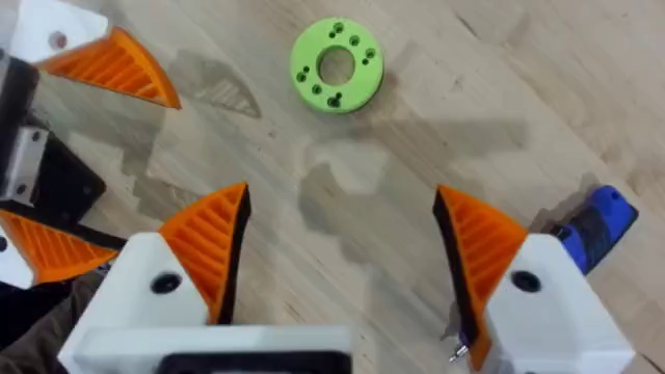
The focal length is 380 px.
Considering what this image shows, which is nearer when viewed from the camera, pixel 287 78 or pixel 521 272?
pixel 521 272

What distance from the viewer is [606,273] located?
0.39 m

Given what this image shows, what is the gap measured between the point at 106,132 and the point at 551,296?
0.44 meters

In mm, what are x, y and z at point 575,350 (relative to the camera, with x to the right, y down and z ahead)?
(60, 43, 96)

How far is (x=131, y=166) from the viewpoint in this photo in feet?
1.36

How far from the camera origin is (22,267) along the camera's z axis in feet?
0.77

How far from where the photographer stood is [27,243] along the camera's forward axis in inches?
9.49

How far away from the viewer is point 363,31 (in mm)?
356

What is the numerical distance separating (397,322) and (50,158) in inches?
16.27

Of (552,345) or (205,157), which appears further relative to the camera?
(205,157)

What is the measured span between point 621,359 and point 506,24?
1.117ft

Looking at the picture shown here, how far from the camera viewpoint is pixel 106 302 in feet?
0.38

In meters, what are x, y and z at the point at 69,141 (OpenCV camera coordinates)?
(-0.293, -0.044, 0.415)

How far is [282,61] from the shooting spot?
0.38 meters

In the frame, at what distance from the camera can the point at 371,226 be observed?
0.40 m

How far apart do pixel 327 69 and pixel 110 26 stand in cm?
19.8
